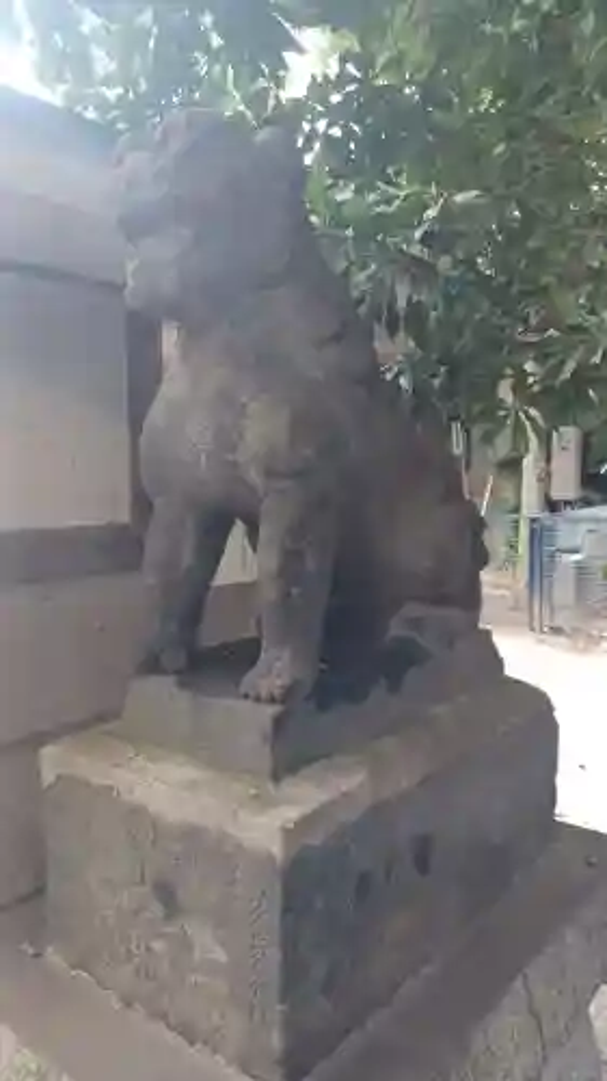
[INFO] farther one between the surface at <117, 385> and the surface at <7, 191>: The surface at <117, 385>.
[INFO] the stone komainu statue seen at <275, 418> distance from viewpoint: 1.99 metres.
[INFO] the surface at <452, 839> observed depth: 2.24 metres.
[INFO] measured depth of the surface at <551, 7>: 2.19 metres.
